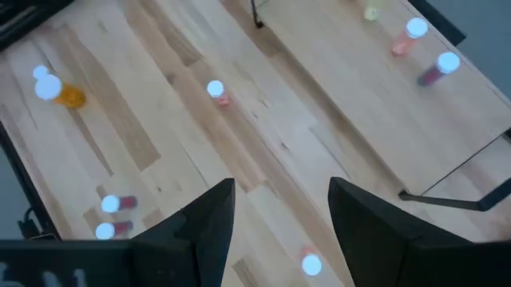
**Question:** Lining up with the bottle at <416, 30> — what's the left/right and up/down move for the gripper? (Unit: centimetres)
**Answer:** right: 20.7 centimetres, up: 7.9 centimetres

**Question:** How far in front of the tool tip does the bottle at <416, 30> sit along the gripper's pointing direction, ignoring sideways offset? (Unit: centimetres)
**Answer:** ~29.1 centimetres

